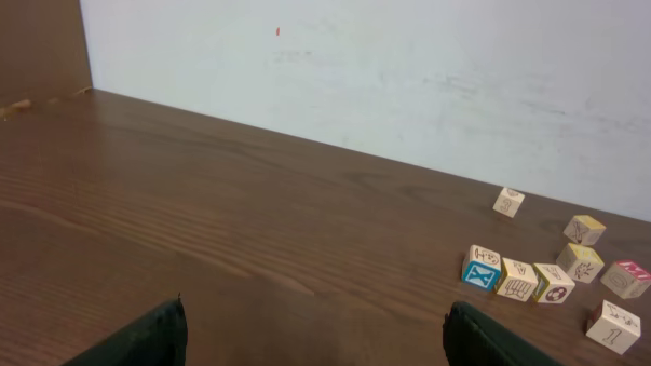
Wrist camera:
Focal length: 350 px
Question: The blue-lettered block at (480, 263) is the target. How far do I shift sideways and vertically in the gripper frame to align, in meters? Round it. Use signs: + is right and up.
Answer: (0.17, -0.15)

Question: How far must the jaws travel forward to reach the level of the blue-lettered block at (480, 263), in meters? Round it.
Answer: 0.22

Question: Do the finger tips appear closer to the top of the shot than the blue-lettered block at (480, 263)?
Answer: no

